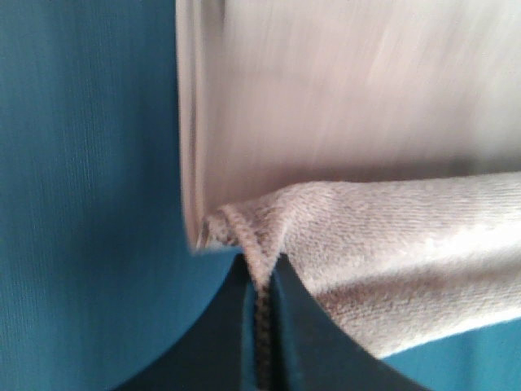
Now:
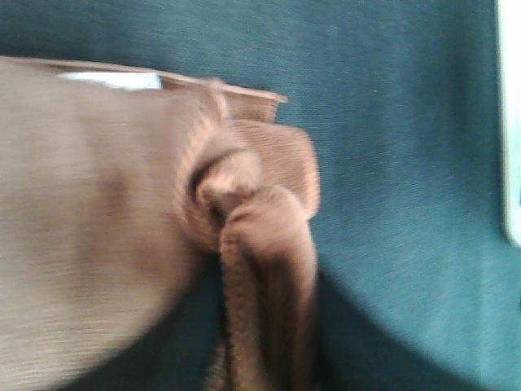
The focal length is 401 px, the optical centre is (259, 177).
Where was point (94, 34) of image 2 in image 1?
out of view
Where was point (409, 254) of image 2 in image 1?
out of view
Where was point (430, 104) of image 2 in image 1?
out of view
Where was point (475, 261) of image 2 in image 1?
out of view
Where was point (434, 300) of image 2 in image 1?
out of view
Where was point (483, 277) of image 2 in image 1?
out of view
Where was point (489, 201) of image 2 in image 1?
out of view
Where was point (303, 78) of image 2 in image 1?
out of view
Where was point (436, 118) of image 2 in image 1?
out of view
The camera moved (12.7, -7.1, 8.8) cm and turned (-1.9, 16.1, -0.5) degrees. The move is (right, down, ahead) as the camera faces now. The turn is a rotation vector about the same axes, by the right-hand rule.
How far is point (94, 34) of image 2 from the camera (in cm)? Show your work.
In image 1: out of view, so can't triangulate
Depth ≈ 17.5 cm
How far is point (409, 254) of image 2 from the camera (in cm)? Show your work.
In image 1: out of view, so can't triangulate
Depth ≈ 31.4 cm
